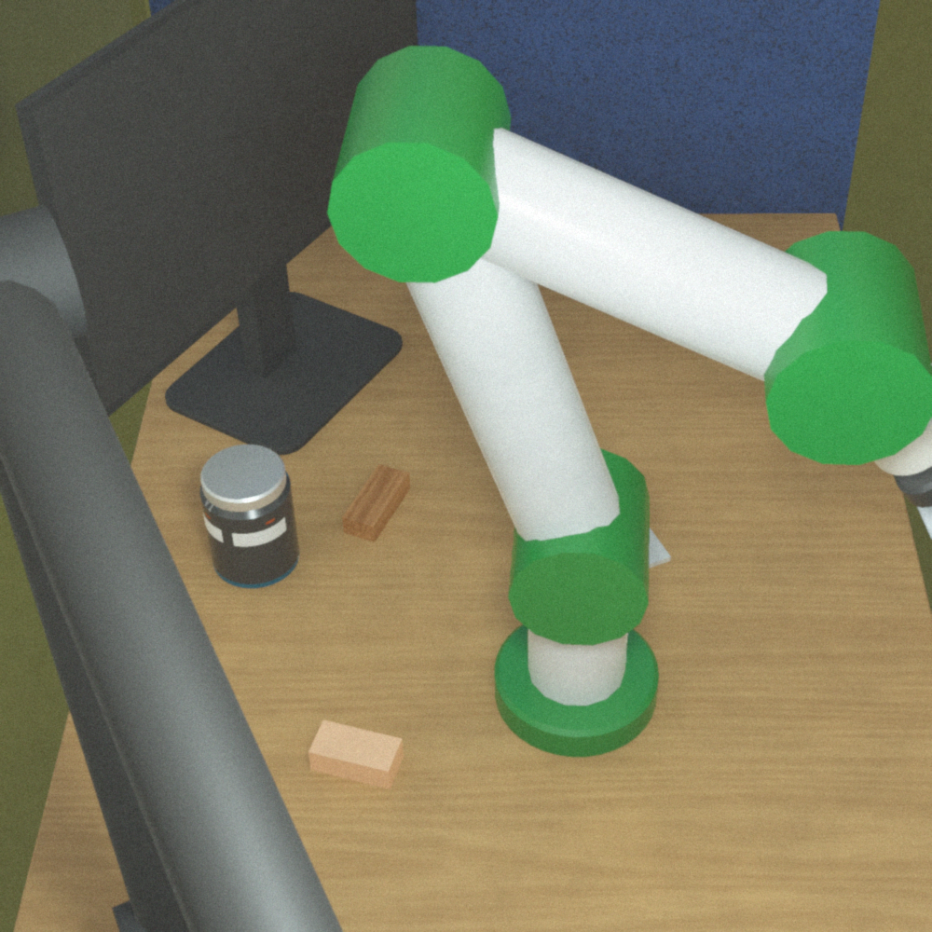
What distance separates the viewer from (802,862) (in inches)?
50.28

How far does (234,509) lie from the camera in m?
1.43

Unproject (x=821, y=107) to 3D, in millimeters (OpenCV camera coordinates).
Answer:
(392, -395, 1811)

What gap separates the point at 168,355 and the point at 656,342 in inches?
20.76

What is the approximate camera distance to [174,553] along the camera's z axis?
153.4 centimetres

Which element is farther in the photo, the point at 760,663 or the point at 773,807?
the point at 760,663

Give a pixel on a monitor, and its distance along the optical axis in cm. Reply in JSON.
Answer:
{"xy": [214, 204], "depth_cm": 149.9}

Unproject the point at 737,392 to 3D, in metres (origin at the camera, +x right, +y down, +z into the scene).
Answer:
(0.278, -0.075, 1.681)

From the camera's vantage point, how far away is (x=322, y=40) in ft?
5.09

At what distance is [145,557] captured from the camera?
0.71 meters

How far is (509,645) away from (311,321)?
1.711 feet

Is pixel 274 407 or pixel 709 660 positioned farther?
pixel 274 407

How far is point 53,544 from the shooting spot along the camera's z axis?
28.47 inches

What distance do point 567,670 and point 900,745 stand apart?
28.8 cm

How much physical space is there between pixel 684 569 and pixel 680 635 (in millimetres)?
79

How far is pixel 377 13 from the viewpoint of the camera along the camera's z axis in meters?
1.62

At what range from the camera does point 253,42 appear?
4.792 ft
